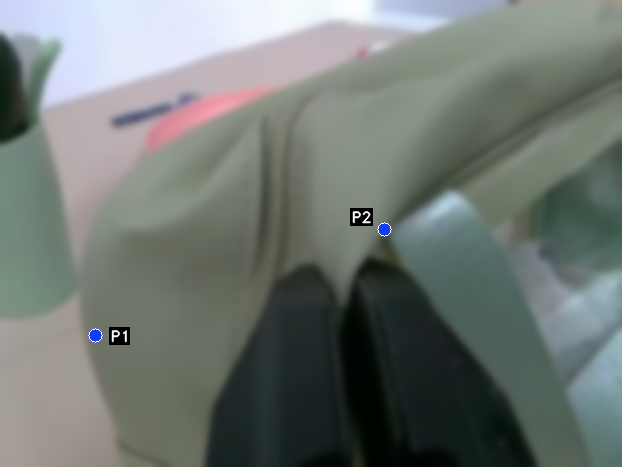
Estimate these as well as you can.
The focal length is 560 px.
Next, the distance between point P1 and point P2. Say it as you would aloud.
Eight centimetres
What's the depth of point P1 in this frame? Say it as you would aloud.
Thirteen centimetres
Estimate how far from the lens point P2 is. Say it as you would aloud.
Ten centimetres
